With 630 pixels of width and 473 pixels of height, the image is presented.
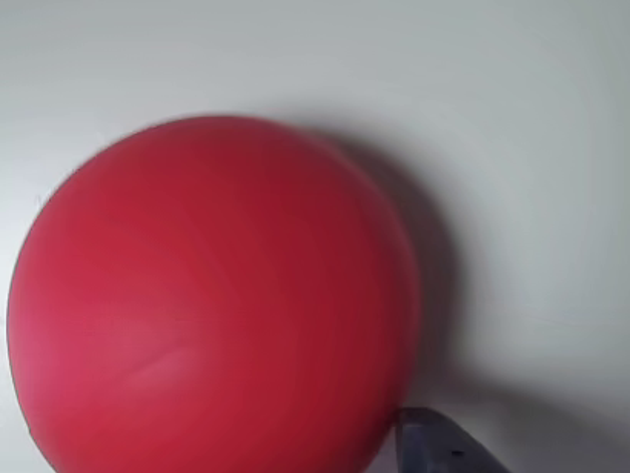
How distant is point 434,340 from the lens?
14.3cm

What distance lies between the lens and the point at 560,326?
14.2 cm

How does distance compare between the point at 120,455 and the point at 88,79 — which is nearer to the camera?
the point at 120,455

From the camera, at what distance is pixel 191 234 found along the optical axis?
0.100 metres

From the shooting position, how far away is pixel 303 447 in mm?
103

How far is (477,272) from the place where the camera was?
14.3 centimetres

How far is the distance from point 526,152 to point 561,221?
1.4cm

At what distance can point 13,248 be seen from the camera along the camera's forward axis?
0.483ft

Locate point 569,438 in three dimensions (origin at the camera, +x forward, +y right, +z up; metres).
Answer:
(0.142, 0.045, -0.036)

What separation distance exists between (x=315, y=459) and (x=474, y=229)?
0.182 ft

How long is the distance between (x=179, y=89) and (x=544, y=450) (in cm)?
9.1

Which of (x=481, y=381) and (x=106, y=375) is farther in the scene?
(x=481, y=381)

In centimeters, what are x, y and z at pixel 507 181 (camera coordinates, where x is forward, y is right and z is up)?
(14.3, 3.3, 1.0)

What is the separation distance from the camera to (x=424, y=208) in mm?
143

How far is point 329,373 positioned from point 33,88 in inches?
3.28

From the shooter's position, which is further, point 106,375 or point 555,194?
point 555,194

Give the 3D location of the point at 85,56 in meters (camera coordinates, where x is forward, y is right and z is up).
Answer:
(0.147, -0.042, 0.033)

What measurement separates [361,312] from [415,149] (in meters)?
0.046

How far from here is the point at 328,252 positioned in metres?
0.104

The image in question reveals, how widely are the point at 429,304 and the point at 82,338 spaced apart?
0.065 m

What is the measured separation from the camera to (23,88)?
0.483 feet
